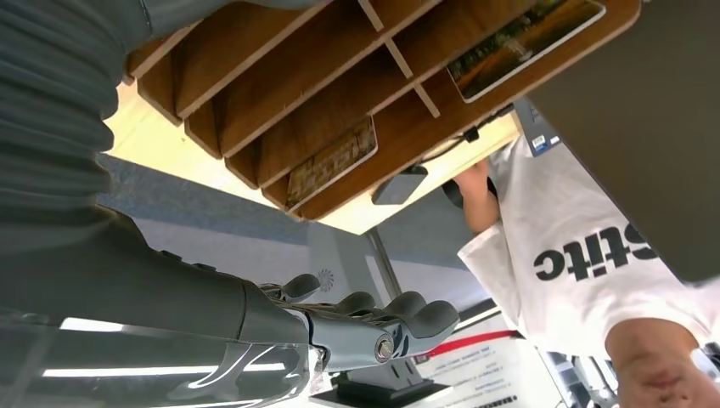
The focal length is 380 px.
Quick one: depth of the surface at column 132, row 207, in feet? Answer in a sentence.
Answer: The depth is 5.0 feet.
Roughly how far is the surface at column 132, row 207 from the surface at column 469, row 353 in the actual scene, in feet? Answer in a sentence.
Answer: That's roughly 22.4 feet.
Tell me the distance between the camera and the surface at column 604, row 392. (in feet) Answer in a sentence.
Answer: It's 5.0 feet away.
Say which is more distant from the camera: the surface at column 343, row 390 or the surface at column 469, row 353. Answer in a sentence.
Answer: The surface at column 469, row 353 is farther.
